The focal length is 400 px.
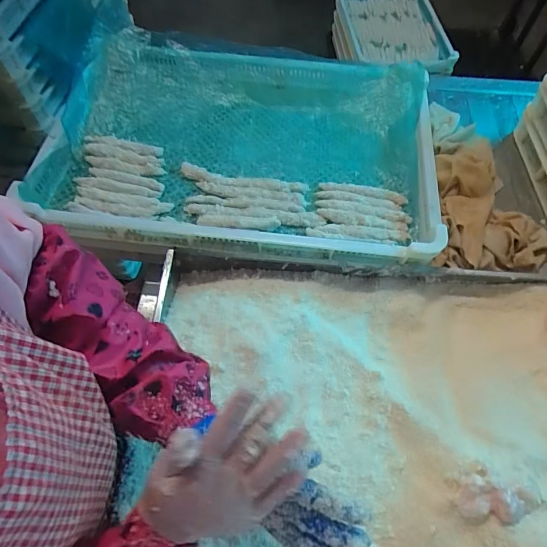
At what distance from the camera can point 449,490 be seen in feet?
1.31

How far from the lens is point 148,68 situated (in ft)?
2.40

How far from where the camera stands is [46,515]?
234 mm

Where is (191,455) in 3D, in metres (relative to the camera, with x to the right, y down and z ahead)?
(-0.054, 0.121, 0.269)

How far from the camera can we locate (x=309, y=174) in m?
0.65

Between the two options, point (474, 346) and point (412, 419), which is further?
point (474, 346)

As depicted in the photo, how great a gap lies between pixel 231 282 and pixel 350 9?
6.957ft

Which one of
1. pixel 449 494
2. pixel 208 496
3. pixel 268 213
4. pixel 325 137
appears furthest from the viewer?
pixel 325 137

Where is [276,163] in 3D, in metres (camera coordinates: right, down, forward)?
(0.005, -0.181, 0.656)

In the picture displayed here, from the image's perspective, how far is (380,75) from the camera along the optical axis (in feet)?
2.37

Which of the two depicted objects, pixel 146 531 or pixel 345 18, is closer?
pixel 146 531

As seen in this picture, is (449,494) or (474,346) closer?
(449,494)

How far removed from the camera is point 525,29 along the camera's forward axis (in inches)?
74.30

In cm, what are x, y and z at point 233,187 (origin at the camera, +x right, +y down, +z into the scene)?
(-6.1, -13.1, 60.6)

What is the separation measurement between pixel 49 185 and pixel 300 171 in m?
0.38

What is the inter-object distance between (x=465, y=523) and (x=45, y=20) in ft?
3.98

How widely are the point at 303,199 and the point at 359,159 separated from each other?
13.4cm

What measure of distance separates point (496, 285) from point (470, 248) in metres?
0.07

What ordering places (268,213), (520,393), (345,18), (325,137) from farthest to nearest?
(345,18) > (325,137) > (268,213) > (520,393)

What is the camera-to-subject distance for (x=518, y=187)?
0.71 metres

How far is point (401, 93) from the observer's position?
0.69 meters

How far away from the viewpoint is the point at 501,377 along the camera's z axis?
46.4 cm

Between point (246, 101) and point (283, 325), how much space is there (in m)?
0.45
